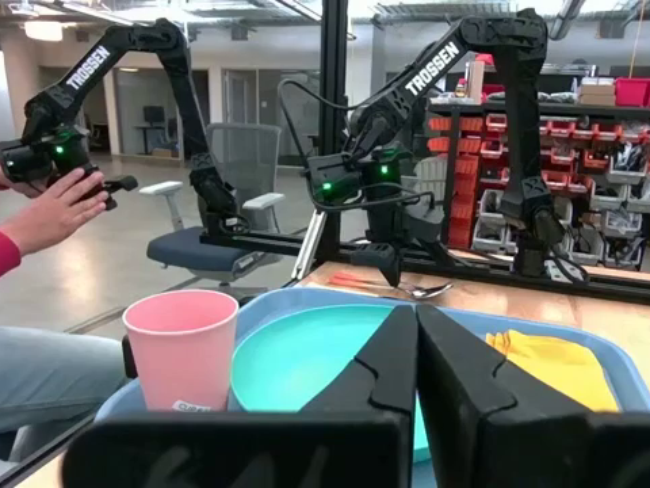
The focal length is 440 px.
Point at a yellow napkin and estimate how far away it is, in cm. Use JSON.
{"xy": [551, 358], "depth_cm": 47.4}
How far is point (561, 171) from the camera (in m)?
2.081
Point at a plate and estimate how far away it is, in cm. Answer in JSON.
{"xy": [295, 353], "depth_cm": 45.3}
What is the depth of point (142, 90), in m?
4.622
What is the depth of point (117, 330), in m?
2.116
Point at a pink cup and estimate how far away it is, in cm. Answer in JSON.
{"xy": [157, 317], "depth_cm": 34.7}
